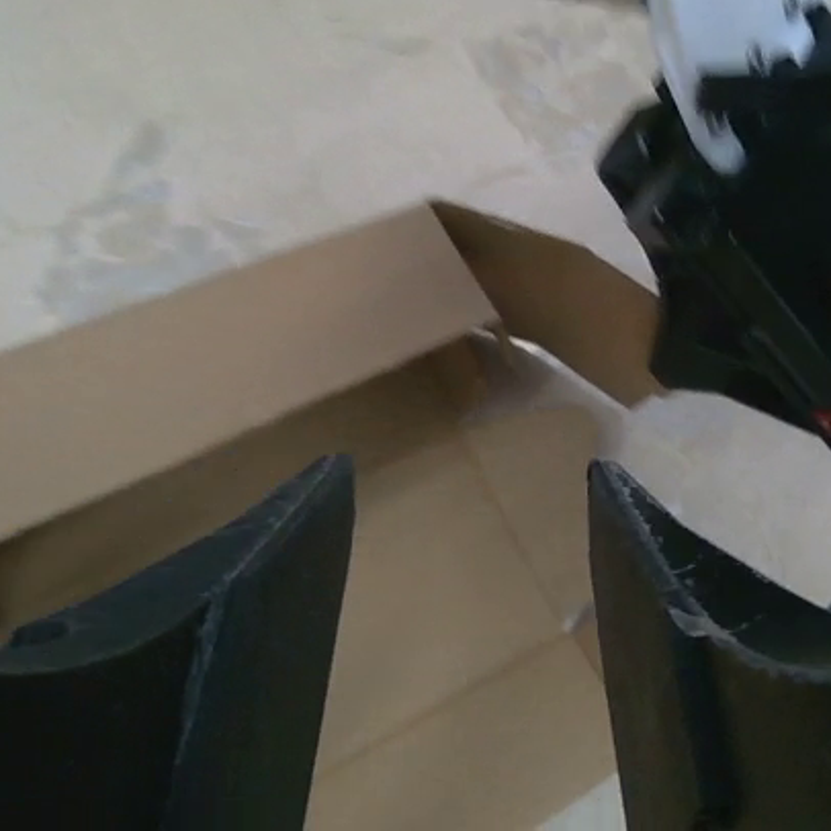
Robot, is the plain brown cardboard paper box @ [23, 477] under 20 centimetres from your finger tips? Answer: yep
